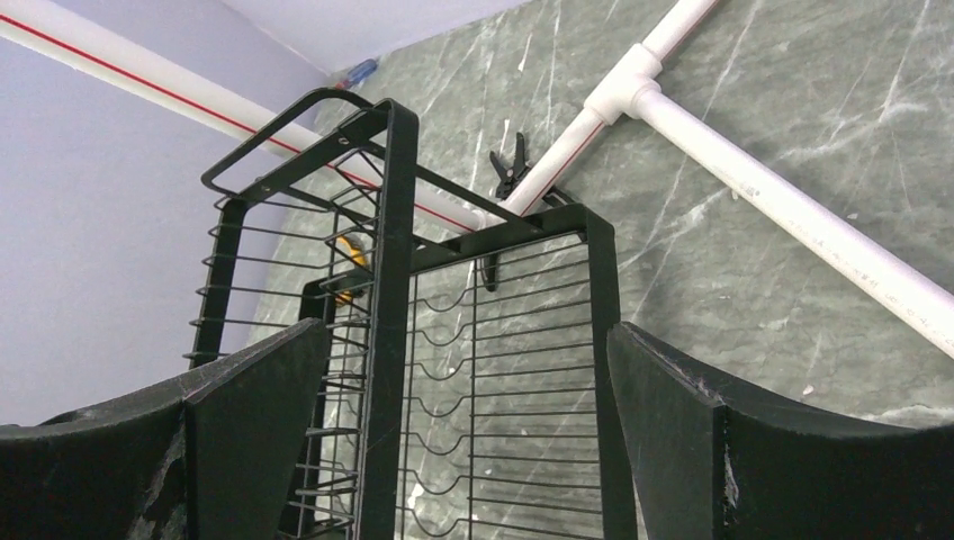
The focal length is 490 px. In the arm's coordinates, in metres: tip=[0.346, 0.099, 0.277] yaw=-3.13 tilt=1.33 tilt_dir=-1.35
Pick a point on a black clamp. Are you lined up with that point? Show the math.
Black clamp: pixel (511, 169)
Going straight down, the gripper lands at: (732, 404)
Gap right in the picture ≈ -0.176 m
Gap up in the picture ≈ 0.258 m
Picture right, in the arm's axes = (cos(yaw), sin(yaw)) = (cos(-3.13), sin(-3.13)) = (-1.000, -0.012)
Picture up, in the arm's axes = (-sin(yaw), cos(yaw)) = (0.012, -1.000)
Move = gap right · picture right + gap up · picture up = -0.176 · (-1.000, -0.012) + 0.258 · (0.012, -1.000) = (0.179, -0.256) m
New position = tip + move = (0.346, 0.099) + (0.179, -0.256) = (0.525, -0.157) m
Distance to move = √(0.179² + (-0.256)²) = 0.312 m
Lined up (within 0.02 m)? 0.312 ≥ 0.02, so no
